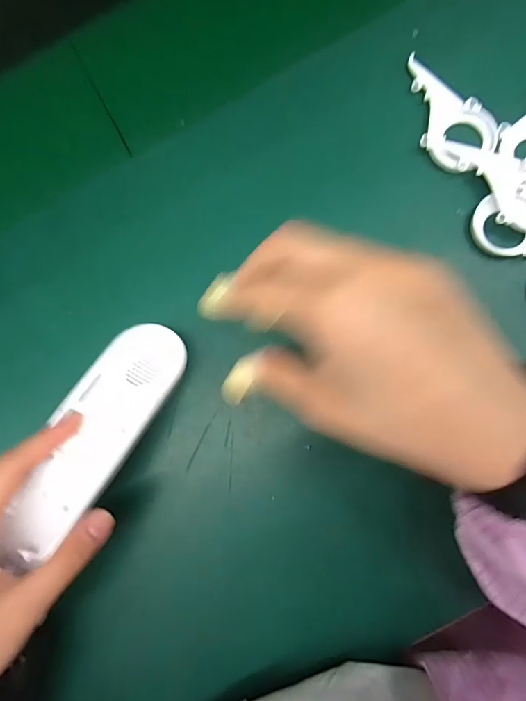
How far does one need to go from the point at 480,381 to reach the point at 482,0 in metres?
0.329

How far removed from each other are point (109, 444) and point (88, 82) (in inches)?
11.34

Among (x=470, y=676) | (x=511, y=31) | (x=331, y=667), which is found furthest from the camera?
(x=511, y=31)

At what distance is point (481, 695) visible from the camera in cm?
20.0

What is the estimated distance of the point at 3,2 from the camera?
2.356 feet

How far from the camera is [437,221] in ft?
0.926

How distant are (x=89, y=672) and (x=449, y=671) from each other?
23.0 centimetres

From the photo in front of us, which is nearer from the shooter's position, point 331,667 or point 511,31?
point 331,667

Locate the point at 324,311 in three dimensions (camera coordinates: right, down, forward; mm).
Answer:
(23, -15, 148)

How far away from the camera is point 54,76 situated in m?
0.306

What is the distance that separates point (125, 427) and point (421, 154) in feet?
0.945

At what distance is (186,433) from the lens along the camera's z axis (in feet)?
0.913

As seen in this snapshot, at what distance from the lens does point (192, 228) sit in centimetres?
32.1

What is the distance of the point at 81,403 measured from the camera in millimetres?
258

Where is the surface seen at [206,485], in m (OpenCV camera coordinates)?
(-0.039, 0.094, 0.276)

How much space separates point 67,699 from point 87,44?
483mm

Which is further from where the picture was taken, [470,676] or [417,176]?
[417,176]

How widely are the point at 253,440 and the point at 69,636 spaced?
0.595ft

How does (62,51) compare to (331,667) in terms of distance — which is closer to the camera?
(331,667)

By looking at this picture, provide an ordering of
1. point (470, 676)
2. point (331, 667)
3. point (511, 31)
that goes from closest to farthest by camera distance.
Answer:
point (470, 676)
point (331, 667)
point (511, 31)

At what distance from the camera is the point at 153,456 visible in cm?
28.0

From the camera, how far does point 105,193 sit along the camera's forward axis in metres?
0.312

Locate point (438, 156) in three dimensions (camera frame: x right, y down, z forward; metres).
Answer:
(0.126, -0.139, 0.270)
